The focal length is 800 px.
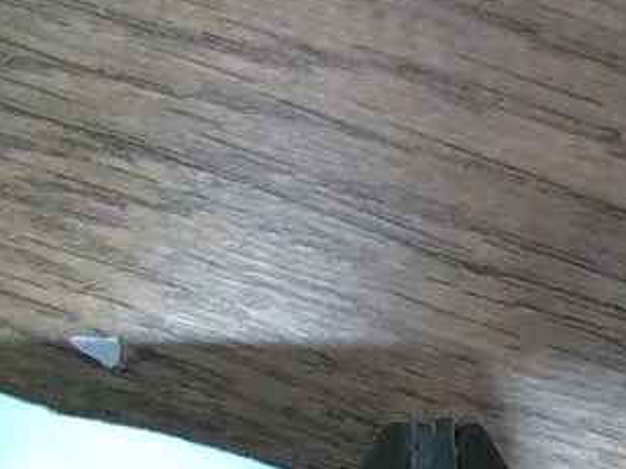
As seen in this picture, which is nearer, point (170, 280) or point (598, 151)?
point (598, 151)

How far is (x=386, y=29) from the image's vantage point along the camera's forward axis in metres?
0.107

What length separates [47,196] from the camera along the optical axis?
12.6 centimetres

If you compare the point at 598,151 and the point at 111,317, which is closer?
the point at 598,151

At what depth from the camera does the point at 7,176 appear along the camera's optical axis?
127 millimetres

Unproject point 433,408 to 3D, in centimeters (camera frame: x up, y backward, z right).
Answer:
(-2.6, -11.9, 1.8)

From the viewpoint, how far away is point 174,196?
121 millimetres

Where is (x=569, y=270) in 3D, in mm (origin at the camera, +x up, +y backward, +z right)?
(-5, -109, 36)

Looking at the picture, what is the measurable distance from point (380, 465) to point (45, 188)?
0.233 feet

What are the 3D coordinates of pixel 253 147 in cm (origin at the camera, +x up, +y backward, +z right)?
(1.3, -11.6, -0.8)

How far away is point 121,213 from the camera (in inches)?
4.86

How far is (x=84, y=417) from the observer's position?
0.440ft

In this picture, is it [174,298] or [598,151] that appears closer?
[598,151]

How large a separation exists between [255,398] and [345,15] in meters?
0.059

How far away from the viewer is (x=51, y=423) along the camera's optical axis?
0.135m

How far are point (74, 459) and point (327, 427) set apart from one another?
42 millimetres

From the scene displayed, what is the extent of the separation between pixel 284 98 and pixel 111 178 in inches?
1.16

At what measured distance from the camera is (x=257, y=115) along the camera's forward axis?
115 millimetres

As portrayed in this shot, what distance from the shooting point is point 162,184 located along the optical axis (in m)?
0.121

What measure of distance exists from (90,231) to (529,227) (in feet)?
0.215
